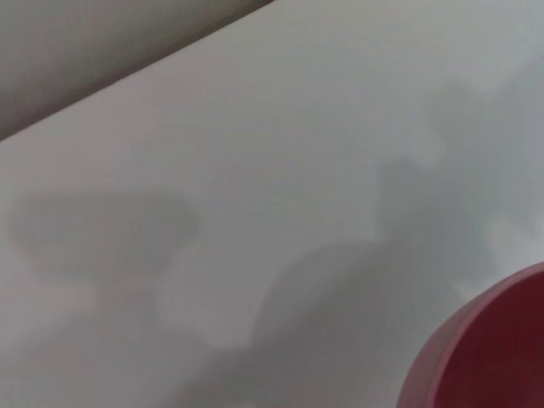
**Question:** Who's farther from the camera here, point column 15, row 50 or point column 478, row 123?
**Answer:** Point column 478, row 123.

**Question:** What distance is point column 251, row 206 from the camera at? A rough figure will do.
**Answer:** Around 331 millimetres.

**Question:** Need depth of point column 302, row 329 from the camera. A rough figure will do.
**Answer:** Around 303 millimetres.

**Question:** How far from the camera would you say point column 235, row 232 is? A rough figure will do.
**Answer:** Around 322 millimetres.

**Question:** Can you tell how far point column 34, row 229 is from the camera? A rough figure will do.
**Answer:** Around 305 millimetres.

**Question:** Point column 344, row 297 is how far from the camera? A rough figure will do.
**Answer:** Around 315 millimetres.

